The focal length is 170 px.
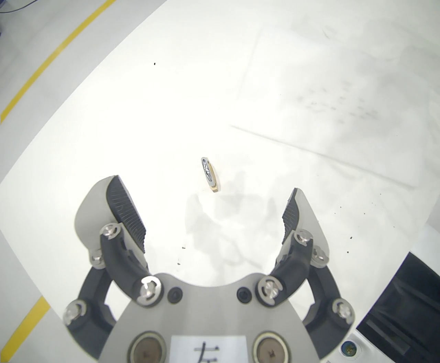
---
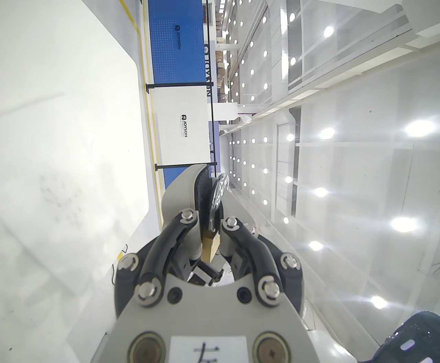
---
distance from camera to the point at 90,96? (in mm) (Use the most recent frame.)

336

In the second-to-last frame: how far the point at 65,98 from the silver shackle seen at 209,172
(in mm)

339

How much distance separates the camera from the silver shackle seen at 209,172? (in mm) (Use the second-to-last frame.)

188

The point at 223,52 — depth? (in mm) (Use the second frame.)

11553

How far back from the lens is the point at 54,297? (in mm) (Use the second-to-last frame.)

239

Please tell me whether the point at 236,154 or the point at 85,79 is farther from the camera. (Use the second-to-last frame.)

point at 85,79

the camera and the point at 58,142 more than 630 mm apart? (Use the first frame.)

No

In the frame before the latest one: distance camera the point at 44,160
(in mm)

271

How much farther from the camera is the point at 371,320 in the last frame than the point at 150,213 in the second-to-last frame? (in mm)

5287

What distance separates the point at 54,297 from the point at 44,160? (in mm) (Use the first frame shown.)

230

